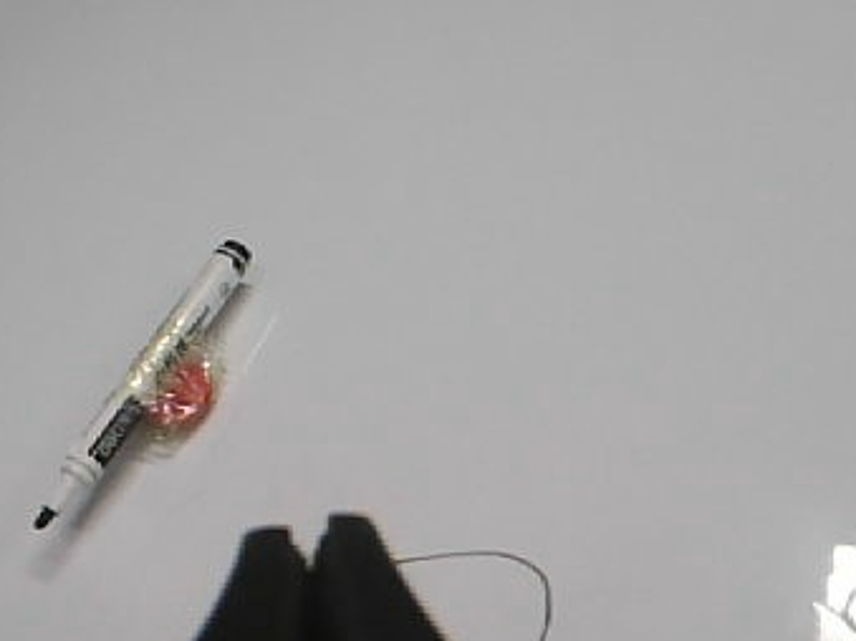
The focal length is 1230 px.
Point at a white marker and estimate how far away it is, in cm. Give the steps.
Position in the image: (220, 276)
Endpoints: (42, 526), (239, 246)
Span in pixels = sqrt((239 - 42)**2 + (526 - 246)**2) = 342 px
Actual span ~ 13.2 cm
Depth = focal length * actual span / span in pixels = 1230 * 13.2 / 342 = 47.5 cm
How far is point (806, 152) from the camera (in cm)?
44.8
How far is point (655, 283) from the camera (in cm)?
43.7
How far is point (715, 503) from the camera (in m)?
0.379
